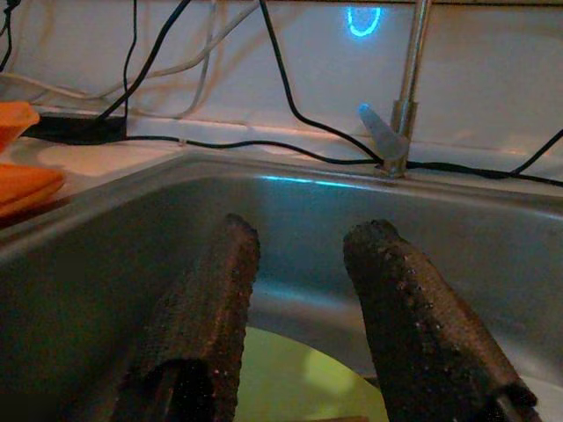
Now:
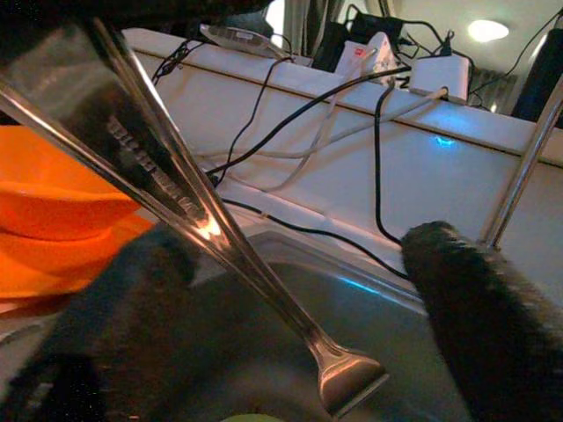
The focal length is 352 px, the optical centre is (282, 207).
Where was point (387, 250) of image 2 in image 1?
[317, 142]
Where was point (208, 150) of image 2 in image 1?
[103, 89]
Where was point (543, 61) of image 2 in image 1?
out of view
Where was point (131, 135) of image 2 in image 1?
moved
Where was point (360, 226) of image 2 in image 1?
[284, 126]
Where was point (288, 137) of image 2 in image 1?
[183, 50]
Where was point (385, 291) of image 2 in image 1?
[318, 178]
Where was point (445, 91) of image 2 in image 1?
out of view
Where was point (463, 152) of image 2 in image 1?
[363, 15]
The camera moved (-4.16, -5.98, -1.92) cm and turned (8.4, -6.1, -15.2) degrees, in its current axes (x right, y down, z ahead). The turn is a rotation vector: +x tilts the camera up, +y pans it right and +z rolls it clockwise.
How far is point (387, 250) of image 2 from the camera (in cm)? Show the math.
In image 1: (317, 142)
Lens distortion: small
With the camera's turn undone = (317, 142) rotated by (-8.4, 6.1, 15.2) degrees = (363, 209)
Parallax in y = 209 - 250 = -41 px
Pixels from centre = 209 - 207 = 2 px
Depth = (focal length * move down - pixels from centre * move ahead) / parallax = (352 * (-5.98) - 2 * (-1.92)) / (-41) = (-2104.96 - (-3.84)) / (-41) = -2101.12 / (-41) = 51.2 cm
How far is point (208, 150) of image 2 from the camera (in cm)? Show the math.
In image 1: (103, 89)
Lens distortion: small
With the camera's turn undone = (103, 89) rotated by (-8.4, 6.1, 15.2) degrees = (181, 113)
Parallax in y = 113 - 150 = -37 px
Pixels from centre = 113 - 207 = -94 px
Depth = (focal length * move down - pixels from centre * move ahead) / parallax = (352 * (-5.98) - (-94) * (-1.92)) / (-37) = (-2104.96 - 180.48) / (-37) = -2285.44 / (-37) = 61.8 cm
